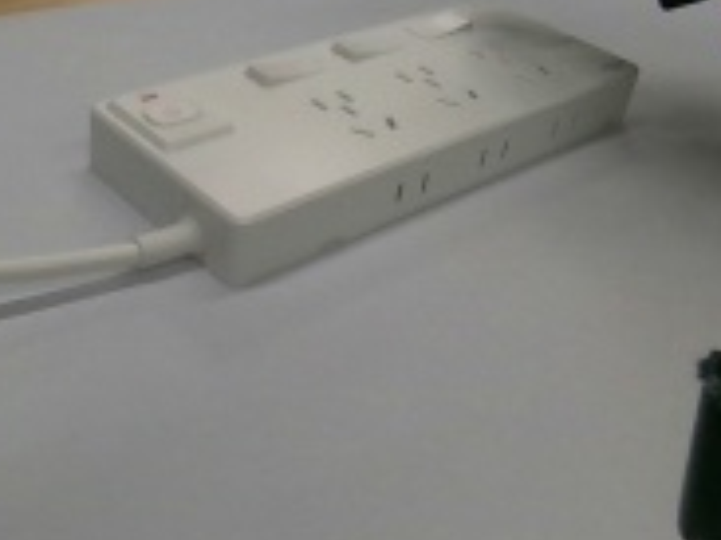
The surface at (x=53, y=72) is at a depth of 362 mm.
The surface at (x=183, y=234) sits 261 mm from the camera.
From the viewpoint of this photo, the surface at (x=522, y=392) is 249 mm away.
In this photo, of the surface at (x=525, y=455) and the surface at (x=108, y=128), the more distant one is the surface at (x=108, y=128).
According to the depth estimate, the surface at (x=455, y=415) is 237 mm from the camera.
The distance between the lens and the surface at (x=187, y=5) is 439 mm.
